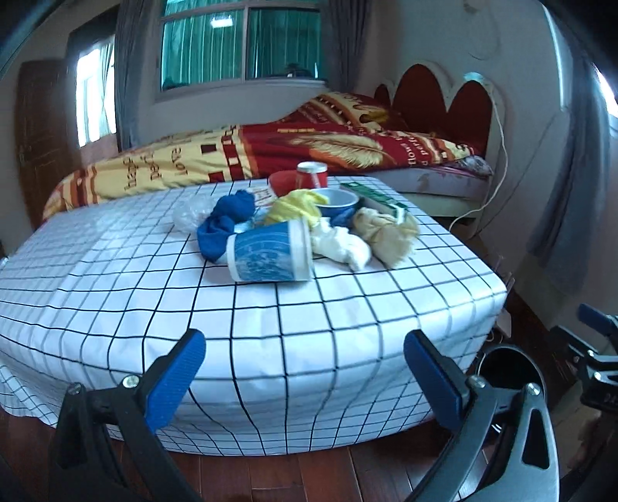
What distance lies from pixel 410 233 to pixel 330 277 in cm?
10.9

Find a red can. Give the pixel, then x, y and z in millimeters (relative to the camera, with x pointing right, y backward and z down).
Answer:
(312,176), at (17, -388, -149)

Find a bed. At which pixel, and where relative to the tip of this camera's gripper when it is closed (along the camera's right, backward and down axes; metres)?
(270, 154), offset (-0.091, -0.490, -0.345)

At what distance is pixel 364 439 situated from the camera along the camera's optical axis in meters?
0.358

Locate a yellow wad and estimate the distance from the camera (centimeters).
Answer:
(297, 204), 28.2 centimeters

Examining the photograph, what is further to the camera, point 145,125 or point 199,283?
point 145,125

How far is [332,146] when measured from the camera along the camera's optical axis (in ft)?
2.150

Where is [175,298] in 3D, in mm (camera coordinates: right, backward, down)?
(-141, -235, 40)

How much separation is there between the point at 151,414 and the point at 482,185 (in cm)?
122.8

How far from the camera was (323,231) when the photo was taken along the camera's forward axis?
0.926ft

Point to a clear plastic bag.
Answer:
(189, 212)

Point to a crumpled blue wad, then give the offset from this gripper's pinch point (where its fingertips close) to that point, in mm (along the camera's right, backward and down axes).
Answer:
[228,220], offset (-100, -176, -93)

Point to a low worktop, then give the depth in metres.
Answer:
(115, 278), 0.255 metres

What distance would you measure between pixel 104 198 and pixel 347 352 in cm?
81.0

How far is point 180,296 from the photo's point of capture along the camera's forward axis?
0.238 meters

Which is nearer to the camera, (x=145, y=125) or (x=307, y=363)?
(x=307, y=363)

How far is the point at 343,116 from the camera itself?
1.308 m

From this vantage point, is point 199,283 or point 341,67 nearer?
point 199,283

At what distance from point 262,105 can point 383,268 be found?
79.20 inches

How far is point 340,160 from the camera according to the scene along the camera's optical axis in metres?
0.650

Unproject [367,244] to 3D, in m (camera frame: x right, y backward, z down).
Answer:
(0.083, -0.291, -0.023)

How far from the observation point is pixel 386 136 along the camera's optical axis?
0.719 meters

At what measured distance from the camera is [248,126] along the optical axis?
1127mm
